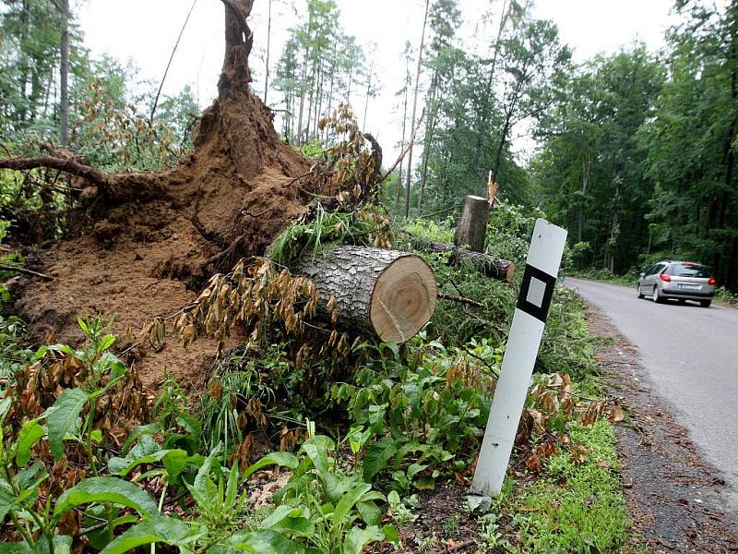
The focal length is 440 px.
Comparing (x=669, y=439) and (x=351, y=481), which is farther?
(x=669, y=439)

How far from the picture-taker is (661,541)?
1991mm

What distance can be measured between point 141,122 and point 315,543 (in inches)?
229

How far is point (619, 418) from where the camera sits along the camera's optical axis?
2.43 m

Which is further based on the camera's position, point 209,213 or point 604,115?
point 604,115

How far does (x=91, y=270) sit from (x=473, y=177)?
23827 mm

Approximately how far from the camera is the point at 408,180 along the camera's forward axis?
77.6ft

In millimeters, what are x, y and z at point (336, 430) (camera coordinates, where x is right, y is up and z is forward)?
(-245, -1149, 3289)

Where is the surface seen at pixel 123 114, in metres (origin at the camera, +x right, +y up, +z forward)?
(-3.20, 2.12, 5.71)

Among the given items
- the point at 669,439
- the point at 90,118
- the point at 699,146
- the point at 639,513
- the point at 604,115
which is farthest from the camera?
the point at 604,115

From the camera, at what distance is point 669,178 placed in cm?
2481

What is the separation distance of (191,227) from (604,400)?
4115 mm

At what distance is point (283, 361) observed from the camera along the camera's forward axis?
323 cm

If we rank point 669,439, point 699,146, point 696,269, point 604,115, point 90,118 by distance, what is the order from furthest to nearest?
point 604,115
point 699,146
point 696,269
point 90,118
point 669,439

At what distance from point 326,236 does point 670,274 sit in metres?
13.3

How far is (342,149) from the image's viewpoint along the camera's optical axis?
388cm

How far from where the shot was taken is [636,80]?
33875 millimetres

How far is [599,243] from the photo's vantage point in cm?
3875

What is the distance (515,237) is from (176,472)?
7233 millimetres

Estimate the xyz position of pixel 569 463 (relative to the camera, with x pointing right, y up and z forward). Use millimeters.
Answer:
(1217, -1127, 2666)

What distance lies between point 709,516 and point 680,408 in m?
1.73

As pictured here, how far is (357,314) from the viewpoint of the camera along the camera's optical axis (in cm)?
305

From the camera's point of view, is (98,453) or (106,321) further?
(106,321)
